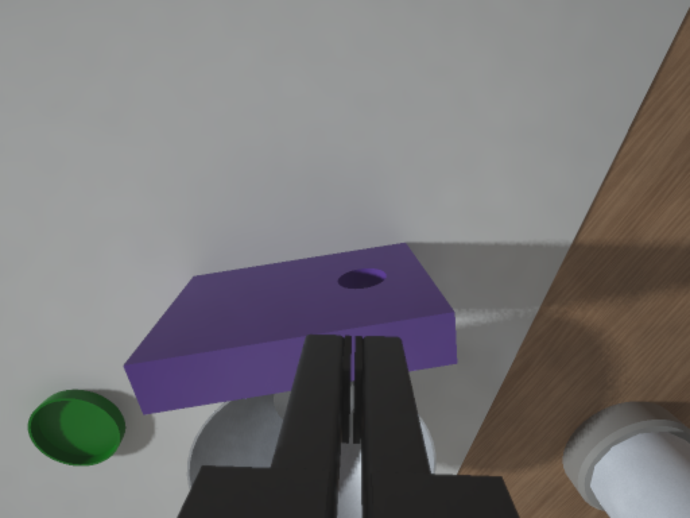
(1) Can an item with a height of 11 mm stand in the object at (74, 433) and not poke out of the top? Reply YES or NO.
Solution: NO.
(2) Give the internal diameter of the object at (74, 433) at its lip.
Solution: 52 mm.
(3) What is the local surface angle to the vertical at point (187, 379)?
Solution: 90 deg.
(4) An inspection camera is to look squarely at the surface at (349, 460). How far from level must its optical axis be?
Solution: 35 deg.
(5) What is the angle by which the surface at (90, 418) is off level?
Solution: 0 deg.
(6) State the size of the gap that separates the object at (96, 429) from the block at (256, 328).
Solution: 92 mm.
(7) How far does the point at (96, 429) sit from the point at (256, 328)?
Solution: 184 mm.
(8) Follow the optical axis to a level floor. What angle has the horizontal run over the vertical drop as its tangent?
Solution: 20 deg.
